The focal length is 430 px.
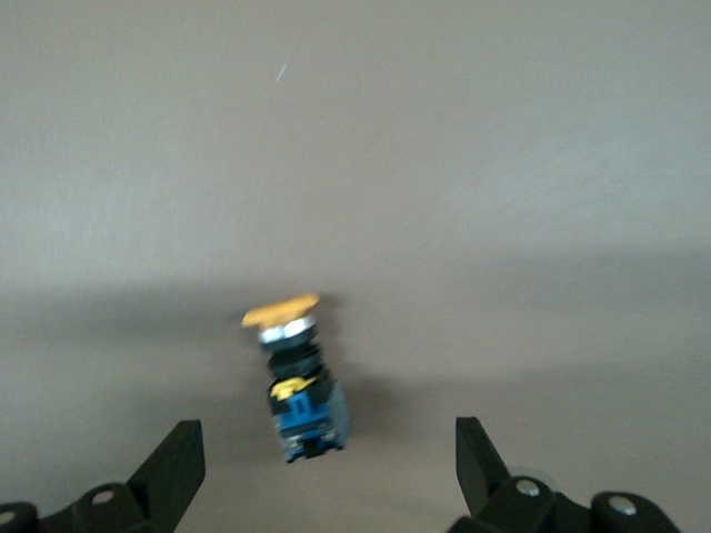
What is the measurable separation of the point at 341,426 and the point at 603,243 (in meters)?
0.17

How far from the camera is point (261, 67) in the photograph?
23.0 centimetres

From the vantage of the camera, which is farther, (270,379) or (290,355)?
(270,379)

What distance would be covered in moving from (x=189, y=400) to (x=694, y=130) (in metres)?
0.31

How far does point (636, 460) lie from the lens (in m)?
0.23

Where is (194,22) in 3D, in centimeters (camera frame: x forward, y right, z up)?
(23.0, -8.8, 13.3)

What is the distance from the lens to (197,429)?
0.475ft

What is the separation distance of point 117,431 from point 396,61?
259 millimetres

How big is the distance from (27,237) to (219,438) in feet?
0.52

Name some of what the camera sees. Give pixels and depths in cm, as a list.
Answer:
- button [296, 380]: 21.3 cm

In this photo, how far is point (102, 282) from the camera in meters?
0.24

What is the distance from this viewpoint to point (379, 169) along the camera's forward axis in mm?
232

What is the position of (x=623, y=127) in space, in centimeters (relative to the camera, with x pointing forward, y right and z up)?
(22.5, 14.1, 7.5)

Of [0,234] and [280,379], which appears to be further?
[0,234]

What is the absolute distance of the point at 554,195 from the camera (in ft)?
0.75

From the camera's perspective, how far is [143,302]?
0.787 feet

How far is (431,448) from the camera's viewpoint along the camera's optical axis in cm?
23.9
